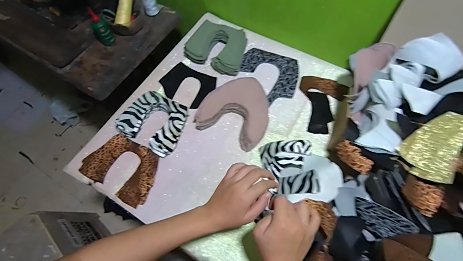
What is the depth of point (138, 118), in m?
0.60
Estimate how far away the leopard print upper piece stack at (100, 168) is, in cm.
58.5
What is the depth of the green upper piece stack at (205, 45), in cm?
70.5
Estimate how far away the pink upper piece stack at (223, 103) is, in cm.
62.4
